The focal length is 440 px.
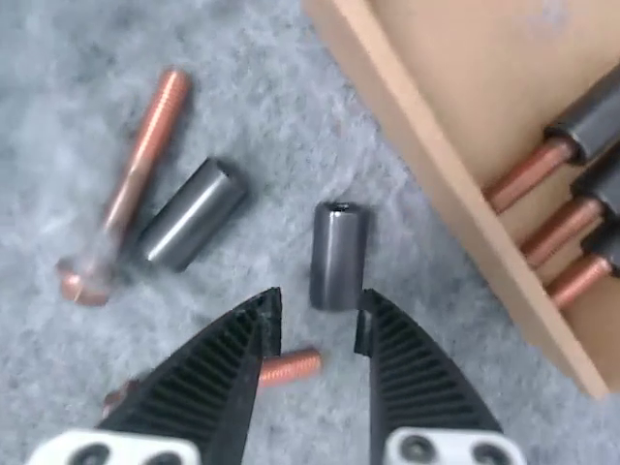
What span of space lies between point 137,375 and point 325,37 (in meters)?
0.132

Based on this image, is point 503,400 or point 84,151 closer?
point 84,151

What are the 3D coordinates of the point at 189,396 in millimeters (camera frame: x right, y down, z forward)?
(-26, 33, 88)

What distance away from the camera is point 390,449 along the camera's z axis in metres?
0.075

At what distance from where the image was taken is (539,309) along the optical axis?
0.418 feet

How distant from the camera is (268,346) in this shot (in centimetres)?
11.6

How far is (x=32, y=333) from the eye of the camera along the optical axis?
0.484ft

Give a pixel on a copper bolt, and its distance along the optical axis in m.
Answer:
(132, 194), 0.136 m

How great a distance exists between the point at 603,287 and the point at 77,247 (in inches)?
7.51

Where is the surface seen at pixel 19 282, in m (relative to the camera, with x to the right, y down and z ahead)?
(-0.099, 0.016, 0.144)

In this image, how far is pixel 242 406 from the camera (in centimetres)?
9.8

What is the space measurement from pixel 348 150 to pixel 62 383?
12.9 centimetres

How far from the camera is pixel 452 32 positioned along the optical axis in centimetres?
14.9

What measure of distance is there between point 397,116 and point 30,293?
0.429ft

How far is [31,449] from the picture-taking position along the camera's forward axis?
0.156 m

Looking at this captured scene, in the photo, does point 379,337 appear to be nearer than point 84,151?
Yes

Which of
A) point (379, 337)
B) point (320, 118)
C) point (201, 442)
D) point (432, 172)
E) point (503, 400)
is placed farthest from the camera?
point (503, 400)

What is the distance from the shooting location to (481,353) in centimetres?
17.7
